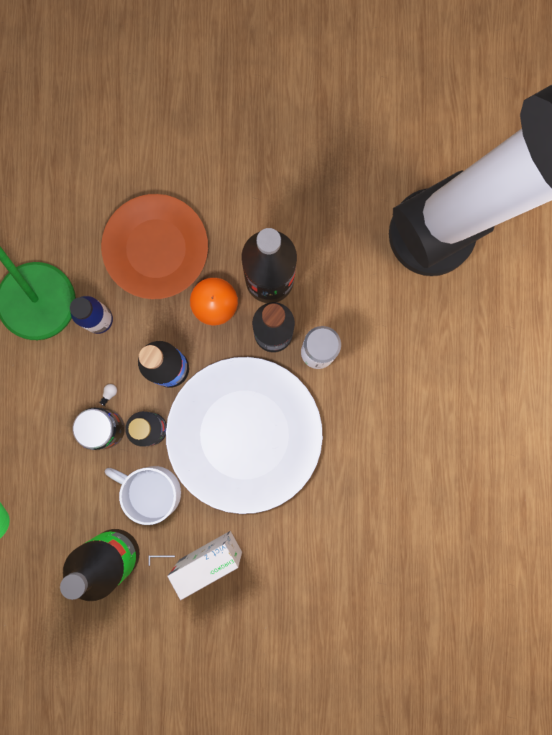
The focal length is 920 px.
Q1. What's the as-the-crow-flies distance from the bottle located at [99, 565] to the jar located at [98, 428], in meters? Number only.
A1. 0.21

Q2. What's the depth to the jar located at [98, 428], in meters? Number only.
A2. 1.33

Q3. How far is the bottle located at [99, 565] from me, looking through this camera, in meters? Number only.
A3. 1.20

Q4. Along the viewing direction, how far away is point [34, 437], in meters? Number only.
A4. 1.43

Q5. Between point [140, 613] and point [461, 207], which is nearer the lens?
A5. point [461, 207]

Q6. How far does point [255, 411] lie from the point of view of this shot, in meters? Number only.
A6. 1.43

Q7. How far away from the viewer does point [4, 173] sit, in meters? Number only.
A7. 1.46

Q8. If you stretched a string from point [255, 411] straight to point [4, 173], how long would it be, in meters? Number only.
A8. 0.55

